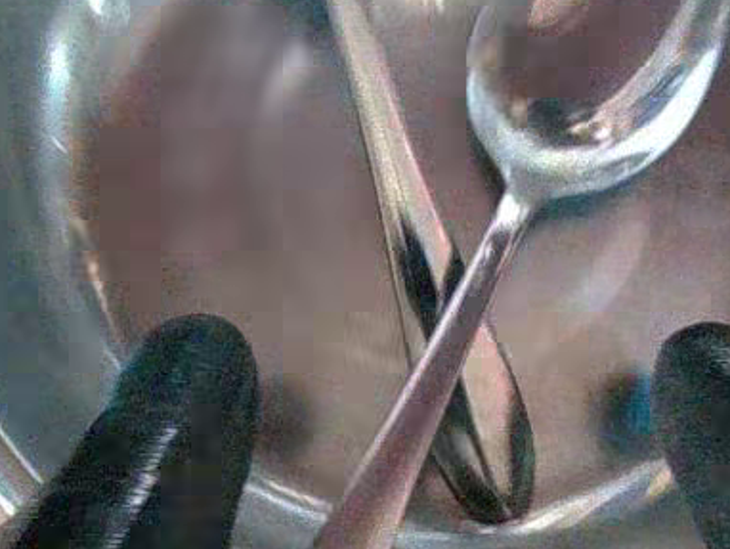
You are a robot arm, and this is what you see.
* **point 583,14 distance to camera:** 13.3cm
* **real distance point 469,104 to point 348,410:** 5.9cm
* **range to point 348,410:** 12.9cm
